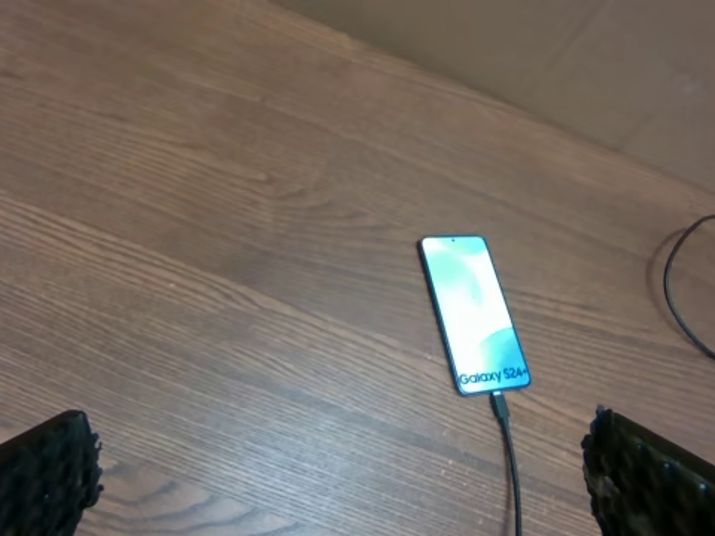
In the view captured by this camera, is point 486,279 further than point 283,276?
Yes

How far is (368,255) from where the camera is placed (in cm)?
46.9

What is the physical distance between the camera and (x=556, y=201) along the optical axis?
0.582 meters

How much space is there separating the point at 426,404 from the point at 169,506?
217mm

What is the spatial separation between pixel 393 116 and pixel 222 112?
196 mm

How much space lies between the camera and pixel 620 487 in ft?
0.289

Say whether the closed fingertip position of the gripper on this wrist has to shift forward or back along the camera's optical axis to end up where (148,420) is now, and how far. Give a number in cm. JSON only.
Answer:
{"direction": "forward", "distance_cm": 25.2}

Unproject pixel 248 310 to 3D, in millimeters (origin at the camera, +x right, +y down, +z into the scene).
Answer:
(-94, 36, 408)

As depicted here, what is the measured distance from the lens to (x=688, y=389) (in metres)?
0.513

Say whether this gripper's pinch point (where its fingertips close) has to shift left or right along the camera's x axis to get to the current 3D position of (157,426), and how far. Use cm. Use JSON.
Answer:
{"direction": "left", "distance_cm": 14.1}

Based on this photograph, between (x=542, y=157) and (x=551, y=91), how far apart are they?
0.274ft

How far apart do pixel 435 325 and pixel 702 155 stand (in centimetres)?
45.2

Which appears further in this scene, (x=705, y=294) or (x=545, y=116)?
(x=545, y=116)

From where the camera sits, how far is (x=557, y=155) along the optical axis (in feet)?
2.032

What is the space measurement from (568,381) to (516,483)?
4.64 inches

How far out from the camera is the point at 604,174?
2.063 feet

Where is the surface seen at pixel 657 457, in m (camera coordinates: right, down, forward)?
(0.048, 0.030, 0.080)

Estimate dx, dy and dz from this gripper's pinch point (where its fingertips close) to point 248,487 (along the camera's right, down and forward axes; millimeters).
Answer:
(-74, 127, 253)

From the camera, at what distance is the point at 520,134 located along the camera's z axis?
61.7 centimetres

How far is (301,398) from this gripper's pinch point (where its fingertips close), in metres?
0.305

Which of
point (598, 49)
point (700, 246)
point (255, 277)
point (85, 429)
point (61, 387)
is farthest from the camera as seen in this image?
point (700, 246)

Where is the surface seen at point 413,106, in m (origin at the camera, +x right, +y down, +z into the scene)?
(0.066, -0.193, 0.584)

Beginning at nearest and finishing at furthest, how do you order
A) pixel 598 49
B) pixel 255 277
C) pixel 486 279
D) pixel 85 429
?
pixel 85 429 < pixel 255 277 < pixel 486 279 < pixel 598 49

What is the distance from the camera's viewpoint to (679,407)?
19.66 inches

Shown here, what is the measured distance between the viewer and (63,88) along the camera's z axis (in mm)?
452

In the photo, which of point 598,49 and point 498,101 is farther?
point 498,101

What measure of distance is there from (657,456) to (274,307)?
357 mm
